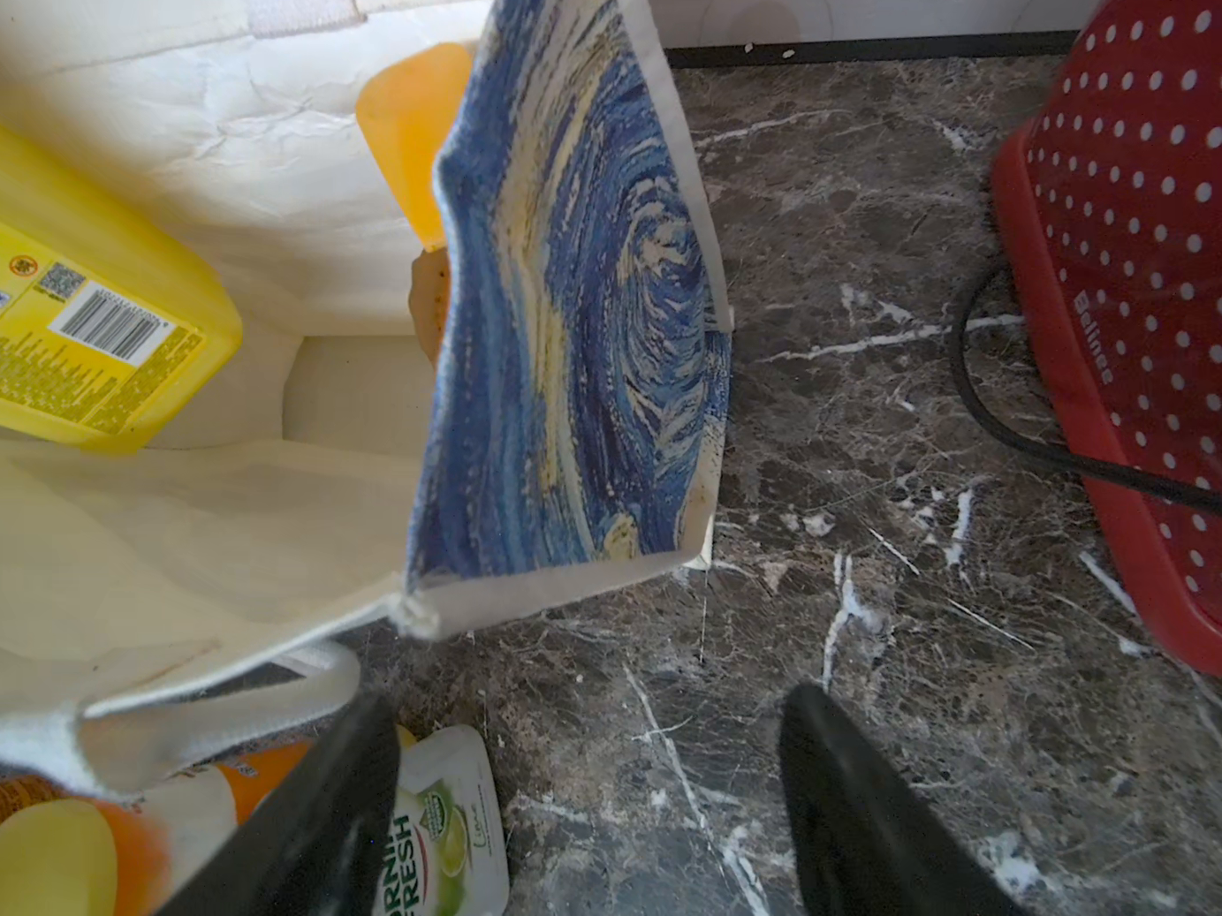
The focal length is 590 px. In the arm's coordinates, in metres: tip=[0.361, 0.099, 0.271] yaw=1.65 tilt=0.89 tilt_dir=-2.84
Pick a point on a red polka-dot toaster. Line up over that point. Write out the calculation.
Red polka-dot toaster: at (1211, 268)
Spot straight below the gripper: (713, 673)
Error right in the image ~ 0.193 m
Error up in the image ~ 0.127 m
Image right, in the arm's axes = (cos(yaw), sin(yaw)) = (cos(1.65), sin(1.65)) = (-0.079, 0.997)
Image up, in the arm's axes = (-sin(yaw), cos(yaw)) = (-0.997, -0.079)
Move = error right * image right + error up * image up = 0.193 * (-0.079, 0.997) + 0.127 * (-0.997, -0.079) = (-0.142, 0.182) m
Goal = tip + move = (0.361, 0.099) + (-0.142, 0.182) = (0.219, 0.281) m
Length of the move = sqrt((-0.142)**2 + 0.182**2) = 0.231 m
Lined up before the move (within 0.02 m)? 0.231 >= 0.02, so no
